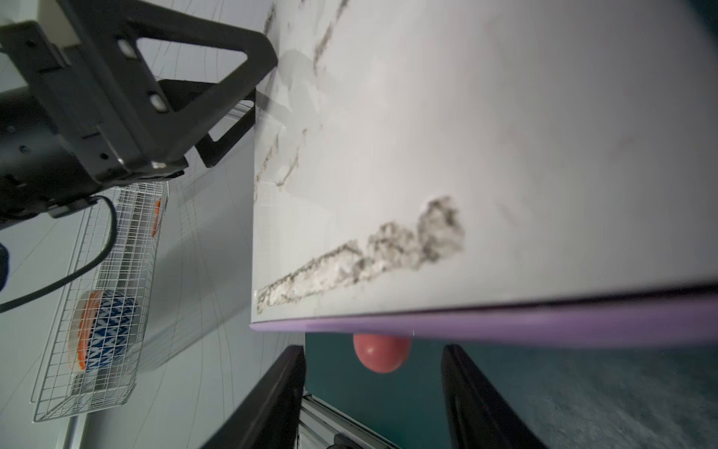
- What's the distance to point (203, 203) from the camera position in centimetres? Roughly is fine.
- About 64 centimetres
- What's the distance to point (114, 339) from the camera position in centimetres? Roughly is fine.
- About 42 centimetres
- What's the distance to point (342, 130) from the camera position in centimetres? Roughly is fine.
- About 8 centimetres
- What's the distance to point (607, 391) from the camera position in centimetres? Roughly is fine.
- About 18 centimetres
- What's the distance to point (401, 400) from the camera position in centimetres? Roughly is fine.
- About 34 centimetres
- What's the distance to point (179, 351) from the camera position in centimetres? Roughly is fine.
- About 53 centimetres
- i need the depth for point (156, 30)
Measure in centimetres. Roughly is fine.
- About 12 centimetres
- In the actual world, point (179, 351) is how far from point (203, 203) in centimetres? Roughly is fine.
- About 32 centimetres
